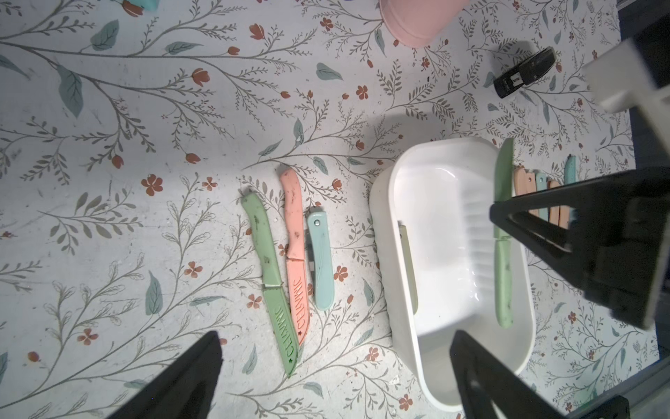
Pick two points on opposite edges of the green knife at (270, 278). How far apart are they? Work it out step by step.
Real span ≈ 17.0 cm
Endpoints: (249, 193), (294, 370)
Span in pixels = √((294 - 249)² + (370 - 193)²) = 183 px
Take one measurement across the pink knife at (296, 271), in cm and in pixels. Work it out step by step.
Real span ≈ 16.7 cm
Endpoints: (289, 168), (302, 343)
Span in pixels = √((302 - 289)² + (343 - 168)²) = 175 px
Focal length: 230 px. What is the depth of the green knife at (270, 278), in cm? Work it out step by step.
Distance = focal length · real span / span in pixels = 230 · 17.0 / 183 = 21.4 cm
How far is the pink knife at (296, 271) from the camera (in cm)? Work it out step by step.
Distance = focal length · real span / span in pixels = 230 · 16.7 / 175 = 21.9 cm
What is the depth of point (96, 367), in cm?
19.0
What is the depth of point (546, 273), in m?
0.37
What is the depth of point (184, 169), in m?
0.22
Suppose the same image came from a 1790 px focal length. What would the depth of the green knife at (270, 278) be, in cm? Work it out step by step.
Distance = focal length · real span / span in pixels = 1790 · 17.0 / 183 = 166.3 cm
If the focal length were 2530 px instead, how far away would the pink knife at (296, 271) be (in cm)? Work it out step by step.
Distance = focal length · real span / span in pixels = 2530 · 16.7 / 175 = 241.4 cm
